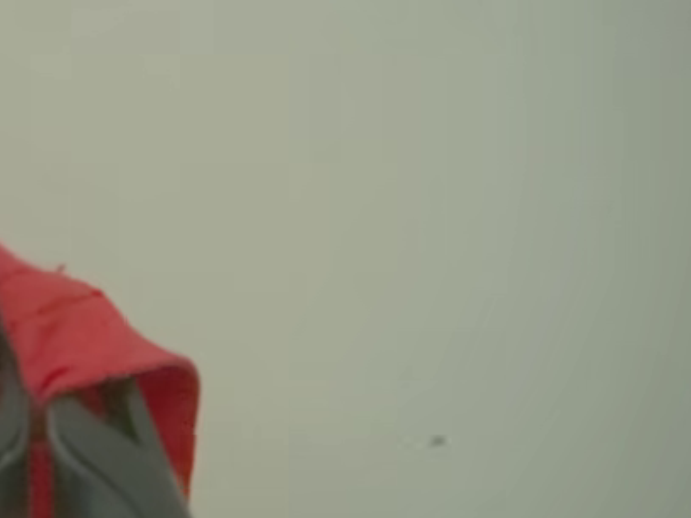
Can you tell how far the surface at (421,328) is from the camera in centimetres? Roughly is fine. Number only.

37

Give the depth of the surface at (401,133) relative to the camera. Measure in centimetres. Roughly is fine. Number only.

36

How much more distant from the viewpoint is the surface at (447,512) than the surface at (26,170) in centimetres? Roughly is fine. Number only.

9

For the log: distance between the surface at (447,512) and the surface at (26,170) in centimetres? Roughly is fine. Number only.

23

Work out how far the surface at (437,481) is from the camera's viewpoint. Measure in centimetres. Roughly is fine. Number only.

39

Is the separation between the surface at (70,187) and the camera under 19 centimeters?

no

